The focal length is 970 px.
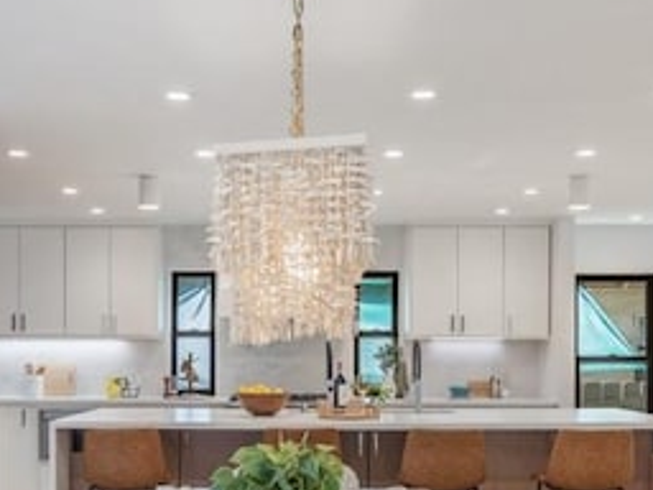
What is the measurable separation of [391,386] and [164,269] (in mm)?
2531

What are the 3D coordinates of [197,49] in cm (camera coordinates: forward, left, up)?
(366, 48, 72)

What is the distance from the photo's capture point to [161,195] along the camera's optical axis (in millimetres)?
6803

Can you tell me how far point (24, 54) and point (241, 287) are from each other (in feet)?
4.14

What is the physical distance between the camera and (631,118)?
4.79 metres

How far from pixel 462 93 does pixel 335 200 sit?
1.32 m

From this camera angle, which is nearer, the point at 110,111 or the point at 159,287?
the point at 110,111

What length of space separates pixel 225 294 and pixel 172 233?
4842 millimetres

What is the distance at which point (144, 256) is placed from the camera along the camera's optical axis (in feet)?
26.5

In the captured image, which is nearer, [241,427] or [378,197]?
[241,427]

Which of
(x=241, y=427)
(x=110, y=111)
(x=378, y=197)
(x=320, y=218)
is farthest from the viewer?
(x=378, y=197)

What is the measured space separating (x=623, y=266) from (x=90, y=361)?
4667 mm

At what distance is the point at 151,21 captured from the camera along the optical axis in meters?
3.35

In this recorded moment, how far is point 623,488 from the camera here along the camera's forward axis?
5407mm

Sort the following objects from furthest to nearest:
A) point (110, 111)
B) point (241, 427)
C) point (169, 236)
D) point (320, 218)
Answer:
point (169, 236) > point (241, 427) > point (110, 111) > point (320, 218)

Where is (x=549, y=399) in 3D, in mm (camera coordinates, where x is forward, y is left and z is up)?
(7990, -1825, -1275)

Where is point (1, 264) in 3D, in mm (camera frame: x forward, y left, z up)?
(8073, 2740, -165)

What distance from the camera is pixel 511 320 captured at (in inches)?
318

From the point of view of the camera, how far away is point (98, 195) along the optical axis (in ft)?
22.5

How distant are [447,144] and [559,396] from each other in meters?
3.38

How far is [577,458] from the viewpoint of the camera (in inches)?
206

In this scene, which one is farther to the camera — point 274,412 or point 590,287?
point 590,287

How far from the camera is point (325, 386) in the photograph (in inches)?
325
